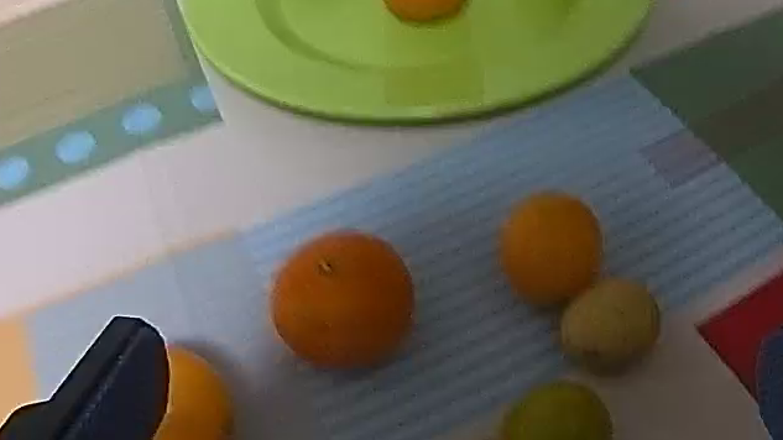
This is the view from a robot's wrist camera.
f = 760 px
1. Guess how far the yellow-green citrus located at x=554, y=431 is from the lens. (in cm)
approx. 17.7 cm
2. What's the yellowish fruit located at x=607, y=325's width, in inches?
approx. 1.1 in
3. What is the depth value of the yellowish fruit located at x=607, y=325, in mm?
approx. 198 mm
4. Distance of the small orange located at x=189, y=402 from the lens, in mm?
approx. 180 mm
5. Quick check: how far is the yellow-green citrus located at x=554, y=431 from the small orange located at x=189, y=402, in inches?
approx. 3.7 in
